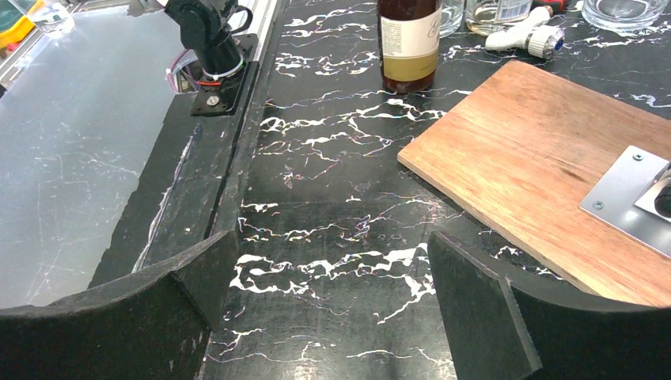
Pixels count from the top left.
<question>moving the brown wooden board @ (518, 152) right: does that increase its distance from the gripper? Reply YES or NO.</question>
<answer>YES</answer>
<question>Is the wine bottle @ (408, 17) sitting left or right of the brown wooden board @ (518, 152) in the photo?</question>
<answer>left</answer>
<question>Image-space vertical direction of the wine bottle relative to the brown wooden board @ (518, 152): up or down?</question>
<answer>up</answer>
